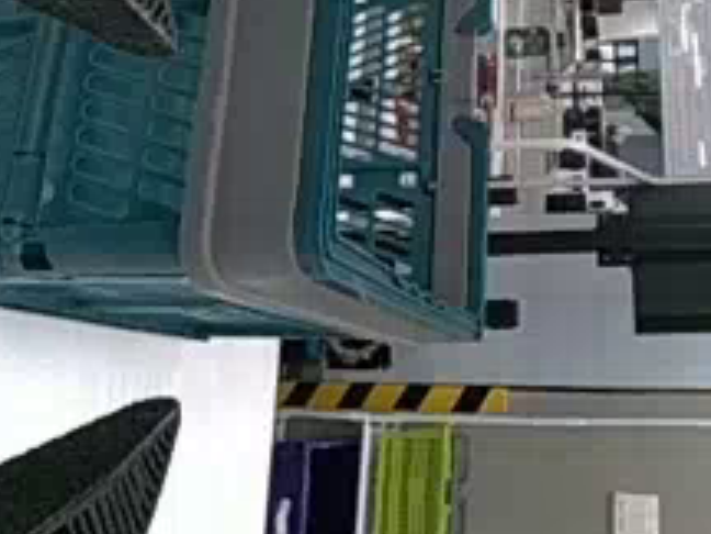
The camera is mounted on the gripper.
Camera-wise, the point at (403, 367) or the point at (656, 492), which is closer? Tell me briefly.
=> The point at (656, 492), by the look of it.
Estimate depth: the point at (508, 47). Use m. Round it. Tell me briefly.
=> Depth: 1.5 m.
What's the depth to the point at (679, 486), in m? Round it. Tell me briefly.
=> Looks like 1.9 m.
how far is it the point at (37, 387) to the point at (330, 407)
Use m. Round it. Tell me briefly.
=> Looks like 1.9 m.
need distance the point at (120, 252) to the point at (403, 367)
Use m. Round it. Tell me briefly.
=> Roughly 2.1 m.
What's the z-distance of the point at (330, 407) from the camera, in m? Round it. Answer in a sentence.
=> The depth is 2.3 m.
